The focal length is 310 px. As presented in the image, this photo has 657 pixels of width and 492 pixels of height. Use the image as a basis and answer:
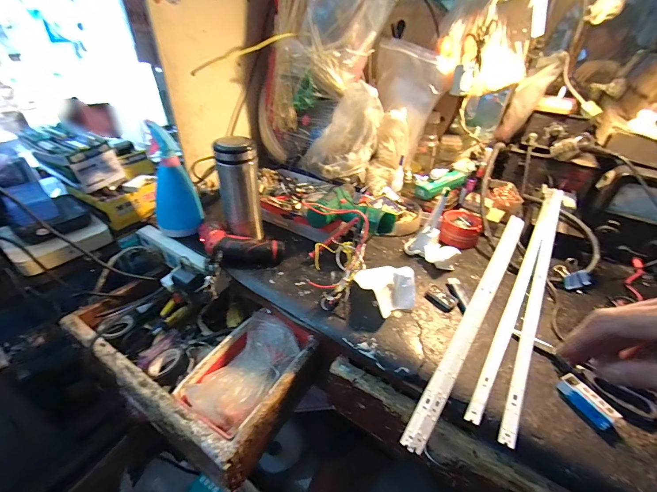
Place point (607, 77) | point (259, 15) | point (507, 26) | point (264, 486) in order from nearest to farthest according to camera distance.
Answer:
point (507, 26)
point (259, 15)
point (264, 486)
point (607, 77)

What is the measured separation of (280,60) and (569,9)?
0.659 metres

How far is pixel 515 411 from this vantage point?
37.9 cm

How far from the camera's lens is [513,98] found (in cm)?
71.5

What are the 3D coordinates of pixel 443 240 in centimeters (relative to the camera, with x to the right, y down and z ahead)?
(24.7, -1.2, 66.2)

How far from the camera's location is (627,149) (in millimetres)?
596

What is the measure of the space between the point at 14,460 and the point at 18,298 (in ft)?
1.182

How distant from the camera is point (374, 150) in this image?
748 mm

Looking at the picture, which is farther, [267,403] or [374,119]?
[374,119]

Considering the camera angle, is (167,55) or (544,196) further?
(544,196)

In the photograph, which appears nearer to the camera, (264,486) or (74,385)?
(74,385)

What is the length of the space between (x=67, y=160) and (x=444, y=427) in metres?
0.746

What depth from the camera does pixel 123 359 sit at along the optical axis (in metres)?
0.470

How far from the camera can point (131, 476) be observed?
697 mm

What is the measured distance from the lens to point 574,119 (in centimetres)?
70.8

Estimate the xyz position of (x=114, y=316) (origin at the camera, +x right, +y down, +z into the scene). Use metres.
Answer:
(-0.384, 0.126, 0.552)

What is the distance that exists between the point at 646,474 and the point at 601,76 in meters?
1.337

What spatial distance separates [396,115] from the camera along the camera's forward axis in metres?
0.717

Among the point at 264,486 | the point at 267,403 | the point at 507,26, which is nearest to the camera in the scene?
the point at 267,403

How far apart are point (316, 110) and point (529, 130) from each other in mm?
535

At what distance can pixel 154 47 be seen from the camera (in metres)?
0.532

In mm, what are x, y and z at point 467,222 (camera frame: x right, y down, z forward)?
(305, -51, 676)

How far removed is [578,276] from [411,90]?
1.739 ft
